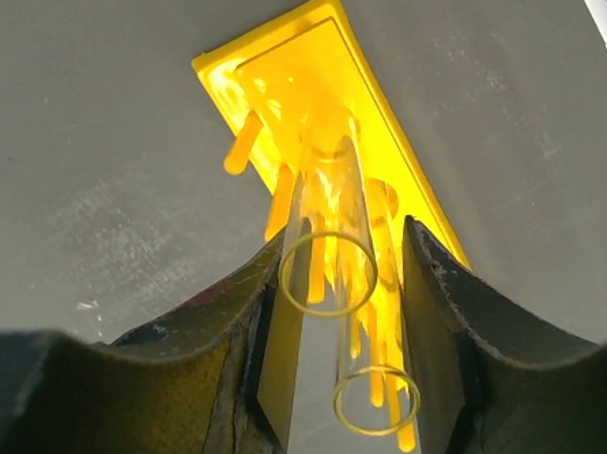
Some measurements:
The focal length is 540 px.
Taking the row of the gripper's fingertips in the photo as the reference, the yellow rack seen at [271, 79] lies above it.
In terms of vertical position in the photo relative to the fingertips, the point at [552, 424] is further down.
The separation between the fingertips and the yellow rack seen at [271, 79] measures 12.4 centimeters.
